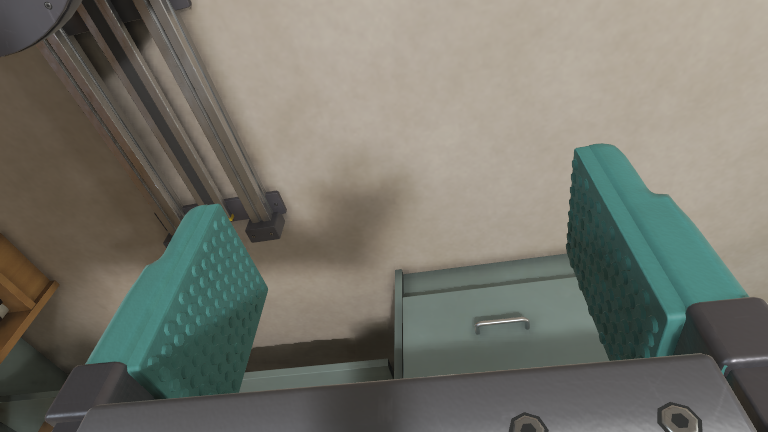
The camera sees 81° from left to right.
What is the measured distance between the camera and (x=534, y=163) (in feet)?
3.026

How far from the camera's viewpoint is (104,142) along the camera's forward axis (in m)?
0.916

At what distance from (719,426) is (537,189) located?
0.960m

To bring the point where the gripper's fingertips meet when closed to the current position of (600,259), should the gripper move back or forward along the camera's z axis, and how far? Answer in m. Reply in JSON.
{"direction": "back", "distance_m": 0.029}

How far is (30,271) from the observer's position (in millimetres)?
1151

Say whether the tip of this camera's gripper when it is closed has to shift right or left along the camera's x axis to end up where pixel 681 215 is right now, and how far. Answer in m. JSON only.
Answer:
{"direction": "right", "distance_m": 0.053}

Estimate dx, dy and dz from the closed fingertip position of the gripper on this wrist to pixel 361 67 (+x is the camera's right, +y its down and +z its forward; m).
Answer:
(-0.044, -0.268, 0.669)

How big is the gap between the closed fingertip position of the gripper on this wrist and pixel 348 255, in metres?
0.989

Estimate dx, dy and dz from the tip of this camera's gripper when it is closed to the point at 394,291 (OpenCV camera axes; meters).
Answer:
(0.024, 0.197, 1.064)

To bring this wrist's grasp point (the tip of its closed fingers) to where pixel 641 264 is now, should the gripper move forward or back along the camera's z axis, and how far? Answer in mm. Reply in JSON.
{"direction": "back", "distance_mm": 50}

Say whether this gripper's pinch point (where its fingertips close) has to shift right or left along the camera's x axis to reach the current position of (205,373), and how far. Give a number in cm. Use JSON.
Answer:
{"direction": "left", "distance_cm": 4.7}

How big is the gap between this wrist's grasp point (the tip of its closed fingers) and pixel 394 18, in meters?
0.697

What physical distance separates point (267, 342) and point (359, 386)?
4.568 ft

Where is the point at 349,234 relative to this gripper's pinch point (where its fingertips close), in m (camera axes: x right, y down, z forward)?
(-0.086, 0.040, 0.934)

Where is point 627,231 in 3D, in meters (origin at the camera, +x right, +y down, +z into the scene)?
(0.047, 0.003, 0.088)

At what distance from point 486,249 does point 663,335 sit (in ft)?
3.384

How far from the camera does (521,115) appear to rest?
0.853m

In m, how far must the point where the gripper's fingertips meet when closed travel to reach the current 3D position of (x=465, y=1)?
0.700

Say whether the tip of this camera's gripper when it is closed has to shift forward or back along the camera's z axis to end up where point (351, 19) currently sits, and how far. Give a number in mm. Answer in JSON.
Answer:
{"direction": "forward", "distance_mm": 616}

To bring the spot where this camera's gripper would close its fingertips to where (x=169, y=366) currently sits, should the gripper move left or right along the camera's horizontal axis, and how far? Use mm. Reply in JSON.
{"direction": "left", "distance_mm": 50}
